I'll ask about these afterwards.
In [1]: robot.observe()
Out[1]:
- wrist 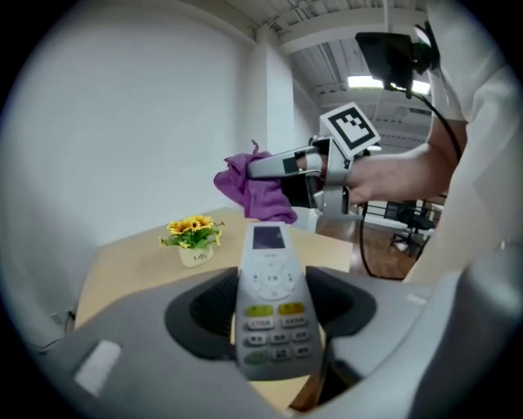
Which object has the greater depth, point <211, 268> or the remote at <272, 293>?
Point <211, 268>.

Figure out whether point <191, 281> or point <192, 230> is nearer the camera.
Point <191, 281>.

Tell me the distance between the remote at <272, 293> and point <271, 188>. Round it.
5 inches.

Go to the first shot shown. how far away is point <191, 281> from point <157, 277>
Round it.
16 inches.

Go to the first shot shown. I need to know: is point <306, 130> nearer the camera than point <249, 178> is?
Nope.

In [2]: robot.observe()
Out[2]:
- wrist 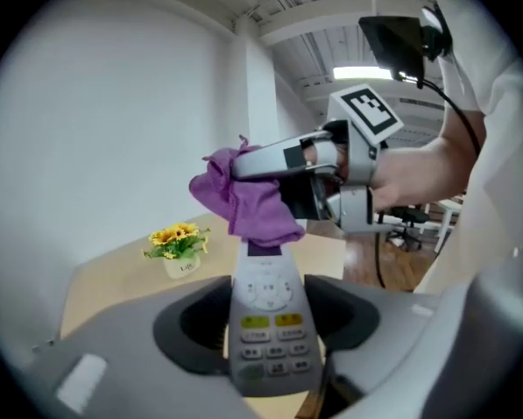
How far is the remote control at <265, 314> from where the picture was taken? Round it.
3 inches.

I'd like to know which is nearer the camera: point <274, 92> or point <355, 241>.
Point <274, 92>.

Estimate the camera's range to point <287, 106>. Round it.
77 inches.

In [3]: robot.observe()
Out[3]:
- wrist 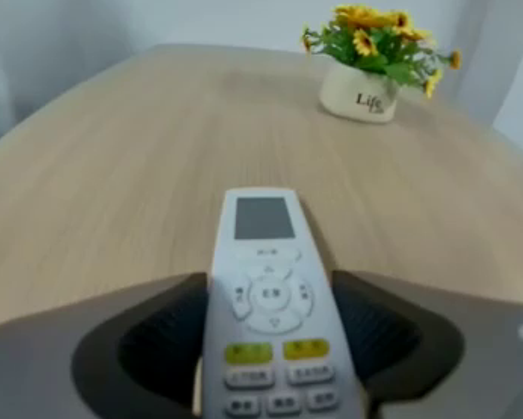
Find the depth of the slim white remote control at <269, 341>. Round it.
3 inches.

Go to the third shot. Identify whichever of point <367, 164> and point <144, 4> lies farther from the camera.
Point <144, 4>.

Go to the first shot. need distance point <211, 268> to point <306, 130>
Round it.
101 inches.

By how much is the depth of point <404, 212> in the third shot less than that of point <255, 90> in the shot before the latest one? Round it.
30 inches.

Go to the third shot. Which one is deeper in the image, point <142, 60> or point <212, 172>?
Point <142, 60>.

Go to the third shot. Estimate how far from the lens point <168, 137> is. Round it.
8 inches.

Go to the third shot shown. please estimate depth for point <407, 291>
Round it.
3 inches.

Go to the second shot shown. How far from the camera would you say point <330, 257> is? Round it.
16 inches.

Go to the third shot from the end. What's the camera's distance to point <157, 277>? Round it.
12 inches.

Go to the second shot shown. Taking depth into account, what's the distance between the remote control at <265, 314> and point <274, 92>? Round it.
69 inches.

